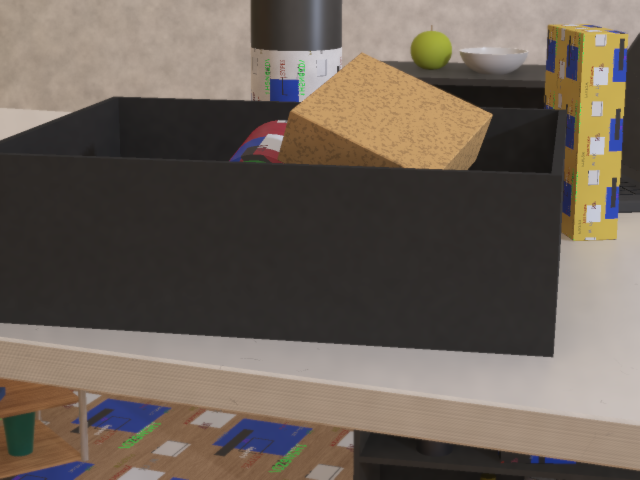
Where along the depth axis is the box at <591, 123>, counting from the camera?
1.15 m.
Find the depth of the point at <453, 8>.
4.33 m.
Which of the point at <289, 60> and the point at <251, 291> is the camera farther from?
The point at <289, 60>.
